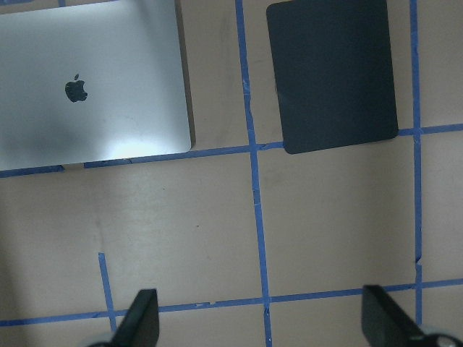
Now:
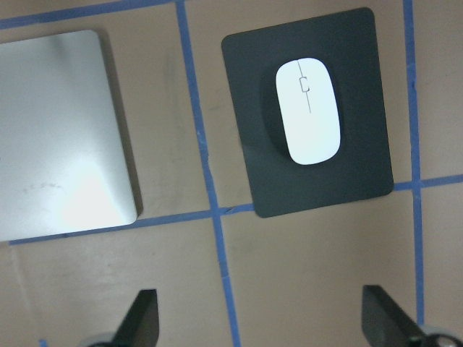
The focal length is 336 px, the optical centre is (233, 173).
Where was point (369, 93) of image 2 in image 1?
[380, 54]
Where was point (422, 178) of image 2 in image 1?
[421, 126]
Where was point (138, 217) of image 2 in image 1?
[191, 149]
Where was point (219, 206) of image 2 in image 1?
[256, 142]
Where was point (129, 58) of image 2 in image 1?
[193, 18]
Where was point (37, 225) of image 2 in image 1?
[110, 151]
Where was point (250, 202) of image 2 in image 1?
[281, 140]
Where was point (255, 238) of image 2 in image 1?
[284, 171]
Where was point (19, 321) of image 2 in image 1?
[85, 234]
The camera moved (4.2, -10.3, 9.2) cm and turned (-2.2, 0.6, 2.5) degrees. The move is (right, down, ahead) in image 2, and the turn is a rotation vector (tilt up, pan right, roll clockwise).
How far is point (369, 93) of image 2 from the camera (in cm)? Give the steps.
In image 1: (380, 54)
Lens distortion: small
Corrected for the turn = (380, 54) rotated by (2.2, -0.6, -2.5) degrees = (372, 34)
Disparity in y = 34 - 93 = -59 px
Pixels from centre = 34 - 173 = -139 px
Depth = (focal length * move down - pixels from centre * move ahead) / disparity = (336 * (-10.3) - (-139) * 9.2) / (-59) = (-3460.8 - (-1278.8)) / (-59) = -2182 / (-59) = 37.0 cm
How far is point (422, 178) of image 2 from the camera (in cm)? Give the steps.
In image 1: (421, 126)
Lens distortion: small
Corrected for the turn = (421, 126) rotated by (2.2, -0.6, -2.5) degrees = (415, 105)
Disparity in y = 105 - 178 = -73 px
Pixels from centre = 105 - 173 = -68 px
Depth = (focal length * move down - pixels from centre * move ahead) / disparity = (336 * (-10.3) - (-68) * 9.2) / (-73) = (-3460.8 - (-625.6)) / (-73) = -2835.2 / (-73) = 38.8 cm
